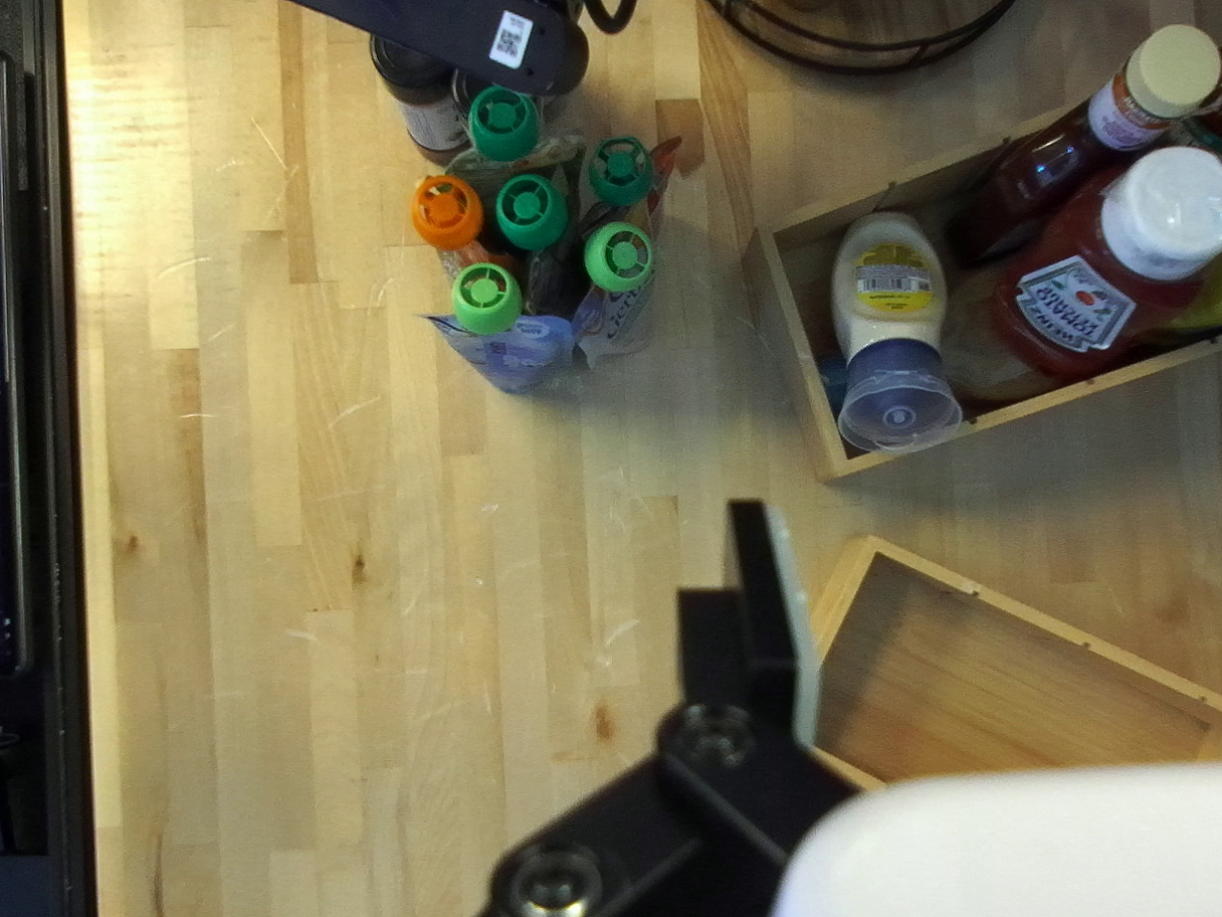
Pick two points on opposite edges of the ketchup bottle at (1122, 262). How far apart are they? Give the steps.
Physical size ≈ 7.2 cm
Edge pixels: (1064, 206), (1175, 314)
Apparent size = √((1175 − 1064)² + (314 − 206)²) = 155 px
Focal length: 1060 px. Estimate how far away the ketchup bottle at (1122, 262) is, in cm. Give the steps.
Distance = focal length × physical size ÷ apparent size = 1060 × 7.2 ÷ 155 = 49.2 cm
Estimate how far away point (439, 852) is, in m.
0.63
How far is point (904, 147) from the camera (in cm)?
64.8
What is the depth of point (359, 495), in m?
0.63
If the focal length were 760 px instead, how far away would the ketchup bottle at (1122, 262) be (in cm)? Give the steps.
Distance = focal length × physical size ÷ apparent size = 760 × 7.2 ÷ 155 = 35.3 cm
